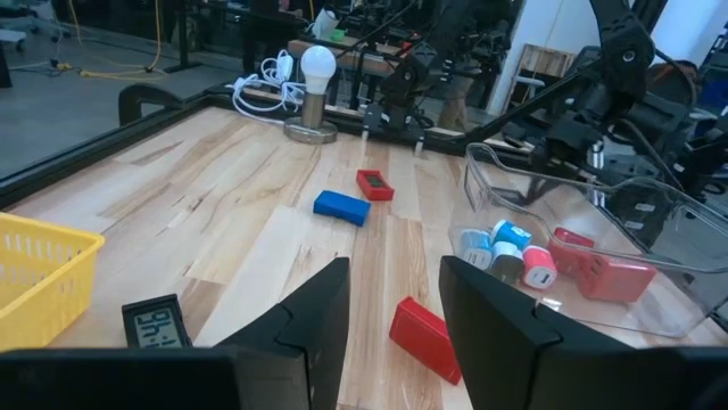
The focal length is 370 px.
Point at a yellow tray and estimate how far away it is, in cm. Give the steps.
Position in the image: (33, 268)
Edges: (52, 224), (52, 339)
Span in pixels = 339 - 224 = 115 px
Real span: about 7.3 cm
Distance from the camera = focal length * real span / span in pixels = 370 * 7.3 / 115 = 23.5 cm
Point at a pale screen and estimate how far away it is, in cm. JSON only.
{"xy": [156, 325], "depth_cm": 24.7}
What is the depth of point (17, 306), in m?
0.190
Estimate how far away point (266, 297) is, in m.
0.306
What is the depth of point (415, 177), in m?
0.602
